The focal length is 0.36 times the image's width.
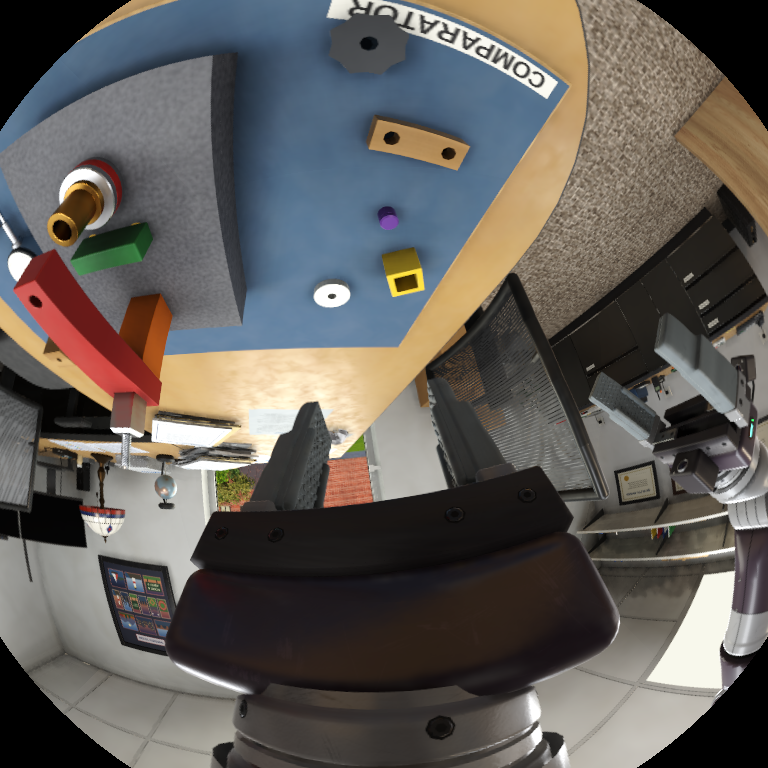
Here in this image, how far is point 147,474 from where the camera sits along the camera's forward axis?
4.065 feet

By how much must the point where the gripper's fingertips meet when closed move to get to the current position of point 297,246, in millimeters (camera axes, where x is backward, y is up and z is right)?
(-60, 135, -71)

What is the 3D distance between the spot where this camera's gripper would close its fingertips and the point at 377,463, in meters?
1.721

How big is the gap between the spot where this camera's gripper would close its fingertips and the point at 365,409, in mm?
595

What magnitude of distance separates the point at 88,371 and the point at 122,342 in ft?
0.104

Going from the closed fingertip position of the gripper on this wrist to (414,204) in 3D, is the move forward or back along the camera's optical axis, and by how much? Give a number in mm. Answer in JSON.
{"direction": "forward", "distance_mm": 38}

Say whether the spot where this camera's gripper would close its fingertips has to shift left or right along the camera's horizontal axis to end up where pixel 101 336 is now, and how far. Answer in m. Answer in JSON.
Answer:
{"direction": "left", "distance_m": 0.150}

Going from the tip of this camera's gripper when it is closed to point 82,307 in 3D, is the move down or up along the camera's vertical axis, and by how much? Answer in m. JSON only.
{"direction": "up", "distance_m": 0.054}

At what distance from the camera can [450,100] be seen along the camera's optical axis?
0.106 metres

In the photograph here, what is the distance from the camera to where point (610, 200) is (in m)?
0.815

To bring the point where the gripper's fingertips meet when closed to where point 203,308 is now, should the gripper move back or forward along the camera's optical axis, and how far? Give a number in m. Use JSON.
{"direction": "forward", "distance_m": 0.043}

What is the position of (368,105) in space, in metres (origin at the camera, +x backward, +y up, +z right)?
(-0.108, 0.171, -0.009)

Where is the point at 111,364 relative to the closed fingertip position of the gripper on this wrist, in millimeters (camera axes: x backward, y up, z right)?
(49, 27, -152)

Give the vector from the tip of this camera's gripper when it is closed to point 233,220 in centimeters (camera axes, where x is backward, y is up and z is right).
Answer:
(-0.7, 13.7, -10.7)

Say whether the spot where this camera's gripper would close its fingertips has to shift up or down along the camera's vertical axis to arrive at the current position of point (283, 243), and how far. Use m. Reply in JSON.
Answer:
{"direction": "up", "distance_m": 0.136}

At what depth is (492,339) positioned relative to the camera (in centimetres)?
61.0

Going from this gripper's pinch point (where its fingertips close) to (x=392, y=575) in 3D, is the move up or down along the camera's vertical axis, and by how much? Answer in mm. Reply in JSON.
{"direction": "down", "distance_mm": 22}

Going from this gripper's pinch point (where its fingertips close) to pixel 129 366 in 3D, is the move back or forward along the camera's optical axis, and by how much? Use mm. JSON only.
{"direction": "back", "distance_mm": 30}

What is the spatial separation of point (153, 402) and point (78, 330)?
9.4cm

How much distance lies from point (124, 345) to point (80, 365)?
3.4 cm
